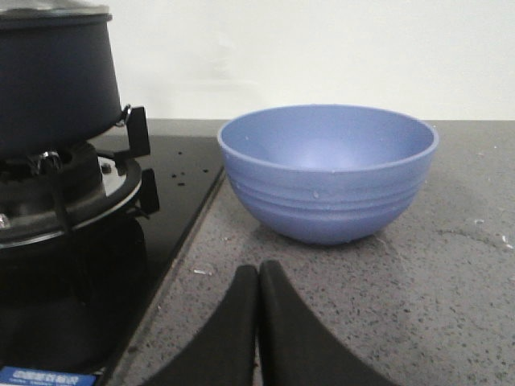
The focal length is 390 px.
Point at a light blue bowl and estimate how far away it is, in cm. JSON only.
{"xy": [326, 173], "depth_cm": 21.2}
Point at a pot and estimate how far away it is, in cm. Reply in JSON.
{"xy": [59, 98], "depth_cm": 26.8}
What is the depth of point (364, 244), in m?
0.28
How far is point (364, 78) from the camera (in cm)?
56.4
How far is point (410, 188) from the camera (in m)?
0.23
